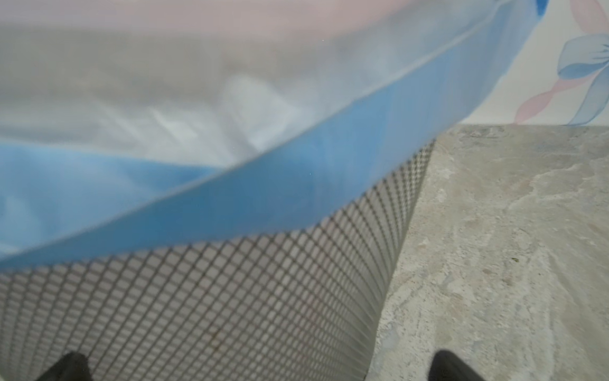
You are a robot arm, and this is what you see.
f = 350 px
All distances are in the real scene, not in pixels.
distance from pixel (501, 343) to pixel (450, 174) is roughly 7.1 in
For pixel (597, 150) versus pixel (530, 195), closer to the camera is pixel (530, 195).
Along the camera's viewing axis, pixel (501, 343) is 9.6 in out.
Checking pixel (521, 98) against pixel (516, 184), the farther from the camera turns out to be pixel (521, 98).
